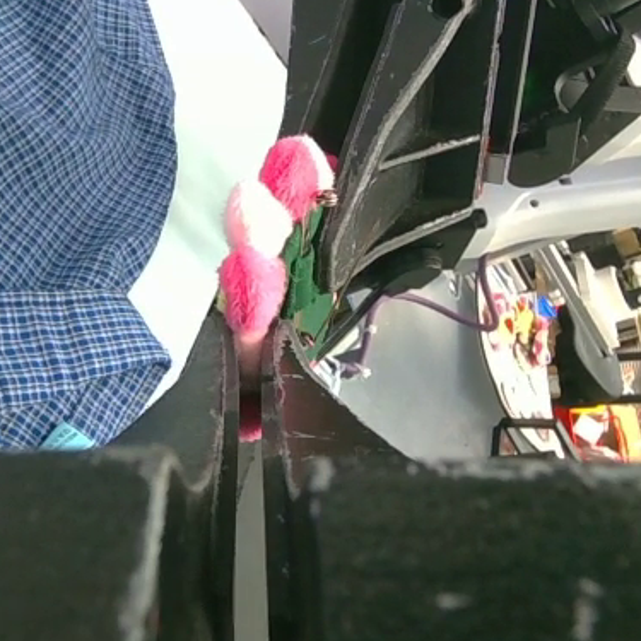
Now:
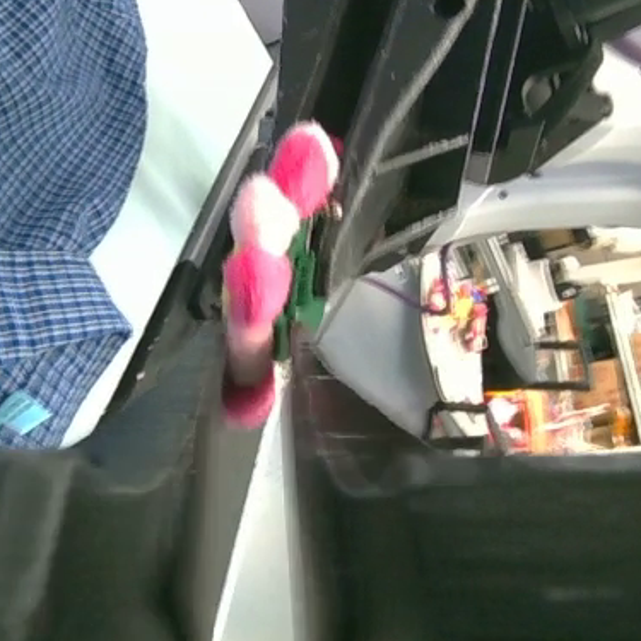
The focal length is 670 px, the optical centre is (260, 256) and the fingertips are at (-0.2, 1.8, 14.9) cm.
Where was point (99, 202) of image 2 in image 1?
[134, 240]
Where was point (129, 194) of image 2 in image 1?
[163, 230]
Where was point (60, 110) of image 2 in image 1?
[93, 157]
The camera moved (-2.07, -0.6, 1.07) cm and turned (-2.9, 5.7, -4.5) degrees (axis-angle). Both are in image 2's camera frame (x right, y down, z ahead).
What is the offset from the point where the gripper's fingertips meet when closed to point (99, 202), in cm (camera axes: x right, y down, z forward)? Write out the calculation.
Same point in image 1: (134, 240)
Lens distortion: small
Corrected for the turn = (134, 240) rotated by (2.9, -5.7, 4.5) degrees = (66, 192)
Shift in x = 66 - 99 = -33 px
Pixels from centre = 66 - 260 = -194 px
Depth = (focal length · move right - pixels from centre · move ahead) / shift = (670 · (-2.07) - (-194) · 1.07) / (-33) = (-1386.9 - (-207.58)) / (-33) = -1179.32 / (-33) = 35.7 cm
Right of the camera = (x - centre x) · depth / focal length = (99 - 260) · 35.7 / 670 = -8.6 cm
Down from the camera = (y - centre y) · depth / focal length = (202 - 256) · 35.7 / 670 = -2.9 cm
From the fingertips = (right, down, depth) - fingertips = (-8.6, -2.9, 35.7) - (-0.2, 1.8, 14.9) = (-8.4, -4.7, 20.8) cm
Is that point where the fingertips would close? no
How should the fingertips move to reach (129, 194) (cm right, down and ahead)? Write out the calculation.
Same point in image 1: (163, 230)
Lens distortion: small
Corrected for the turn = (163, 230) rotated by (2.9, -5.7, 4.5) degrees = (97, 185)
Shift in x = 97 - 129 = -32 px
Pixels from centre = 97 - 260 = -163 px
Depth = (focal length · move right - pixels from centre · move ahead) / shift = (670 · (-2.07) - (-163) · 1.07) / (-32) = (-1386.9 - (-174.41)) / (-32) = -1212.49 / (-32) = 37.9 cm
Right of the camera = (x - centre x) · depth / focal length = (129 - 260) · 37.9 / 670 = -7.4 cm
Down from the camera = (y - centre y) · depth / focal length = (194 - 256) · 37.9 / 670 = -3.5 cm
From the fingertips = (right, down, depth) - fingertips = (-7.4, -3.5, 37.9) - (-0.2, 1.8, 14.9) = (-7.2, -5.3, 23.0) cm
Is that point where the fingertips would close? no
